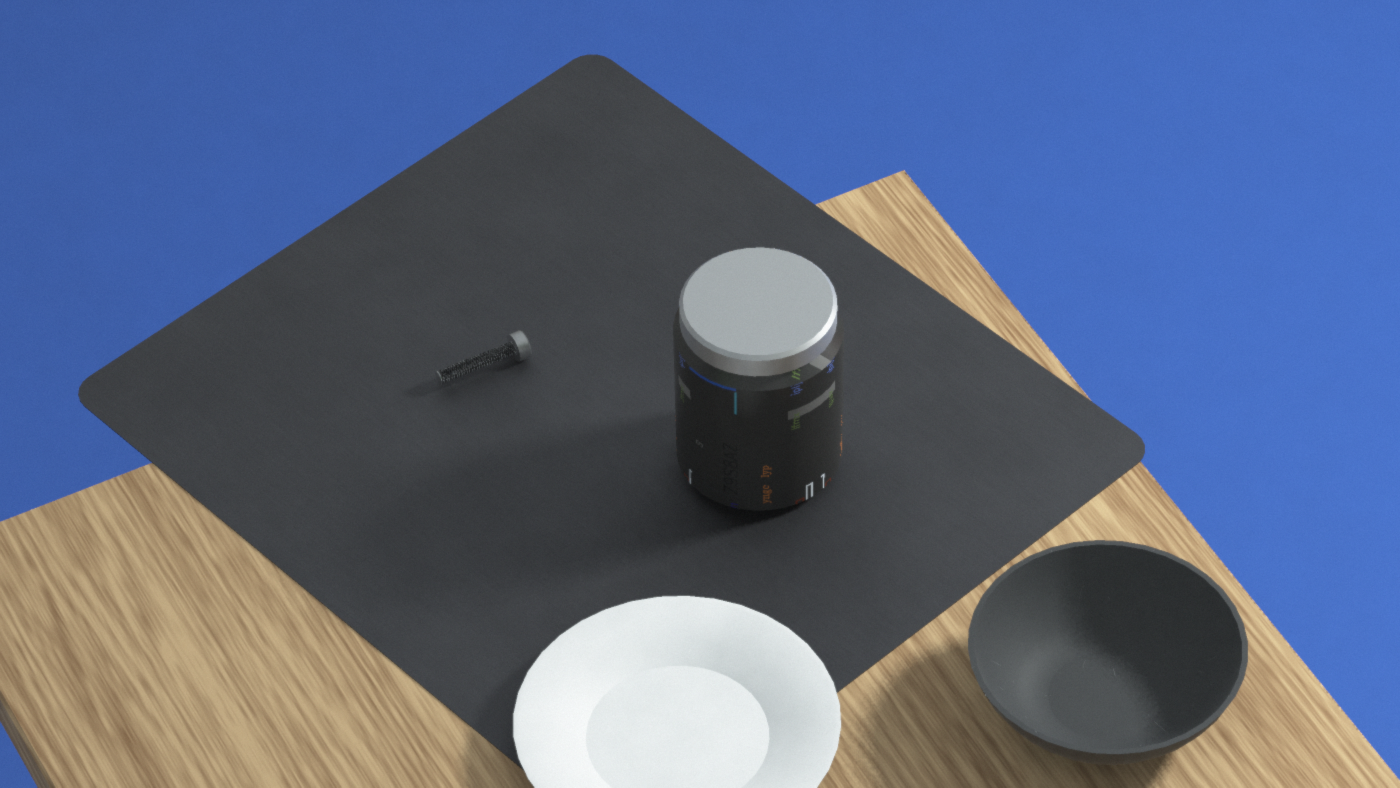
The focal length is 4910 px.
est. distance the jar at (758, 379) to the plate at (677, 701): 0.16 meters
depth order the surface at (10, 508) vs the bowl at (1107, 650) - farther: the surface at (10, 508)
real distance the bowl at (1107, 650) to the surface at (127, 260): 1.24 meters
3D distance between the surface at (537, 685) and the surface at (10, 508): 1.00 meters
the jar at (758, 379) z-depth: 2.43 meters
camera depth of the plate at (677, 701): 2.41 meters
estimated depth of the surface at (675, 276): 2.62 meters
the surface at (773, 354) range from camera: 2.42 meters
